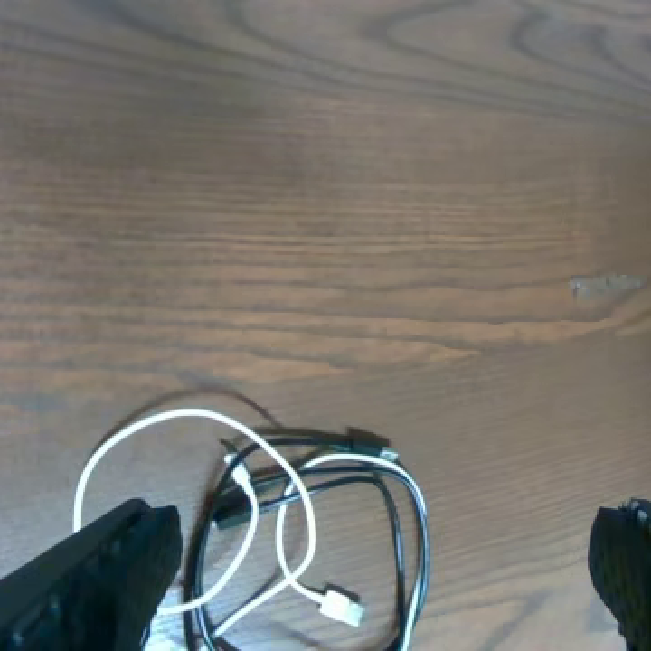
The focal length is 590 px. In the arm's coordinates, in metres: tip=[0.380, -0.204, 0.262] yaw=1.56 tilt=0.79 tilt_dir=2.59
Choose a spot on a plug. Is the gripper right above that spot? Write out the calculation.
Plug: at (340, 606)
Where the gripper would land: (169, 467)
Error right in the image ~ 0.106 m
Error up in the image ~ -0.085 m
Image right, in the arm's axes = (cos(yaw), sin(yaw)) = (cos(1.56), sin(1.56)) = (0.011, 1.000)
Image up, in the arm's axes = (-sin(yaw), cos(yaw)) = (-1.000, 0.011)
Move = error right * image right + error up * image up = 0.106 * (0.011, 1.000) + (-0.085) * (-1.000, 0.011) = (0.086, 0.105) m
Target = tip + move = (0.380, -0.204) + (0.086, 0.105) = (0.466, -0.099) m
Length of the move = sqrt(0.086**2 + 0.105**2) = 0.136 m
Lined up (within 0.02 m)? 0.136 >= 0.02, so no
